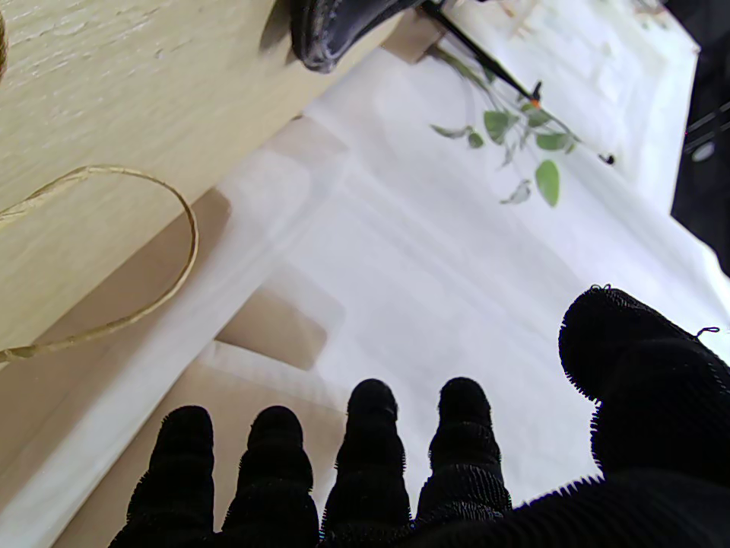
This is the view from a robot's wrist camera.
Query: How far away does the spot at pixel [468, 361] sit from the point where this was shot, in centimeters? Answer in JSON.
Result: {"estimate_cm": 66.3}
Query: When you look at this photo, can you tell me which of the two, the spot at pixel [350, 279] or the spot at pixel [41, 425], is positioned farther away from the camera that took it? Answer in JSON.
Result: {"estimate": "spot at pixel [350, 279]"}
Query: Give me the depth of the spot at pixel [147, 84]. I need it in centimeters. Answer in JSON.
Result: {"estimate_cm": 30.9}
